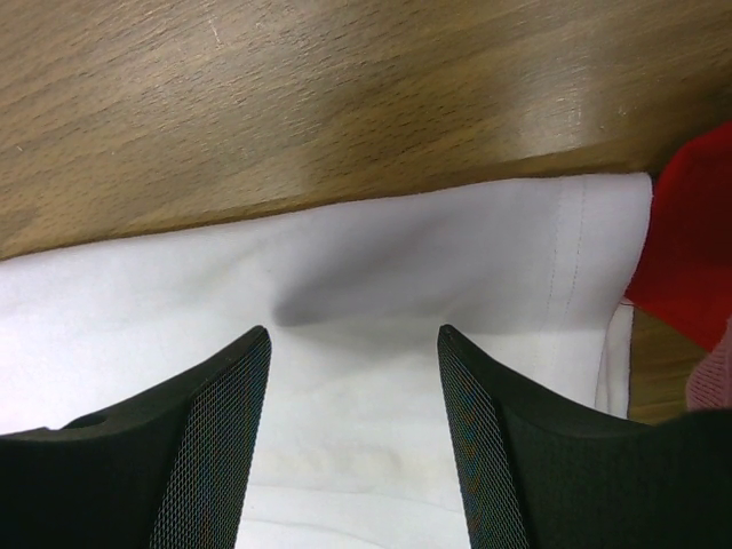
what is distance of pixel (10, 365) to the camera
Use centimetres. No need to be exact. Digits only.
21

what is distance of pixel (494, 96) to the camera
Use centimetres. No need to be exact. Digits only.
12

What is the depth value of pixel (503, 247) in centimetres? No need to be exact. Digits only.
14

